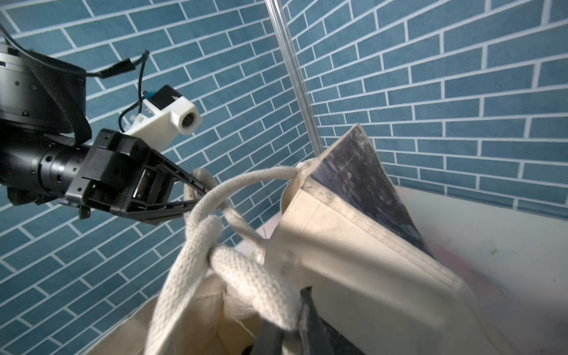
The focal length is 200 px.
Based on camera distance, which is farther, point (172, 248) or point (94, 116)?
point (172, 248)

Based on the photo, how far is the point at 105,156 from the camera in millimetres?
170

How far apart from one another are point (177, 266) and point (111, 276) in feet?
2.16

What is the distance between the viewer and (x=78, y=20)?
16.64 inches

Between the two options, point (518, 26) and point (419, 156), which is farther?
point (419, 156)

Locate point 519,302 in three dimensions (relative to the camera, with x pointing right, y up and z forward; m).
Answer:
(0.337, -0.159, 0.289)

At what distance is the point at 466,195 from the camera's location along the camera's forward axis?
491mm

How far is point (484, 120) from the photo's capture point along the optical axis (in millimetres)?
394

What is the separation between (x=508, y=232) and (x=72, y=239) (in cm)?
93.9

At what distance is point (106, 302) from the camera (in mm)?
539

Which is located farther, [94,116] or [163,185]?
[94,116]

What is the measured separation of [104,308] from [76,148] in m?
0.57

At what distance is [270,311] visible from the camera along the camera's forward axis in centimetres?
6.9

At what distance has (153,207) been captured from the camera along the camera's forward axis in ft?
0.64

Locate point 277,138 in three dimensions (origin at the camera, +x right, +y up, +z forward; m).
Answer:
(-0.041, 0.162, 0.742)

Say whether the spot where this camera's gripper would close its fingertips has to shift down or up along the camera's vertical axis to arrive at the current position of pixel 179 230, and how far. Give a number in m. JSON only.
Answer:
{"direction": "down", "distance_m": 0.081}

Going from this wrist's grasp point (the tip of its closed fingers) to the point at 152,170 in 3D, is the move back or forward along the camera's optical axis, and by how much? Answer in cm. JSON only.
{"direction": "forward", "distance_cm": 10.3}

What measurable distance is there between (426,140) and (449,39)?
20.1 cm

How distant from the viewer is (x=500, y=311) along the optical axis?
290 mm

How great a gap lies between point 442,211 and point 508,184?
125 mm

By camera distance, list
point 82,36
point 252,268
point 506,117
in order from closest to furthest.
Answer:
1. point 252,268
2. point 506,117
3. point 82,36

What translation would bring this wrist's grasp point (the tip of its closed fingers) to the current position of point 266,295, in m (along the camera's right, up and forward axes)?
(-0.007, 0.014, -0.024)

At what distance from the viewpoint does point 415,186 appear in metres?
0.59

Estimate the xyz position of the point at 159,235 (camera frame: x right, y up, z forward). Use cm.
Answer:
(-37.6, -13.6, 57.9)

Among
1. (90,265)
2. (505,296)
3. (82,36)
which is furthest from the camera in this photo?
(90,265)

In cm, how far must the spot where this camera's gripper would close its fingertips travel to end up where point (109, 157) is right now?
18.4
